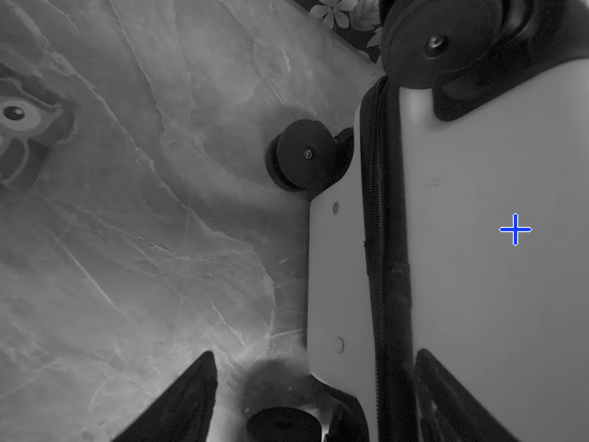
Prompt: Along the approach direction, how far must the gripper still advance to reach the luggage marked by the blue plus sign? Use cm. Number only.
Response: 3.5

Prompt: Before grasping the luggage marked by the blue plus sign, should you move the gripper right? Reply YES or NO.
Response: YES.

